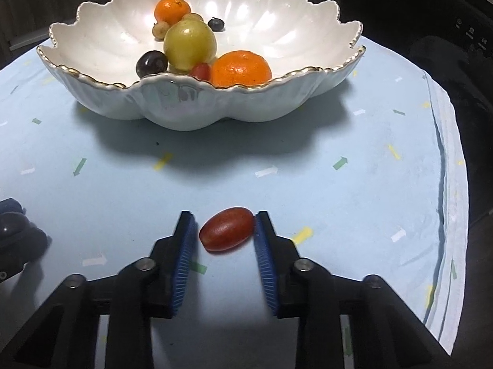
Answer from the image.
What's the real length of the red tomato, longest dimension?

29 millimeters

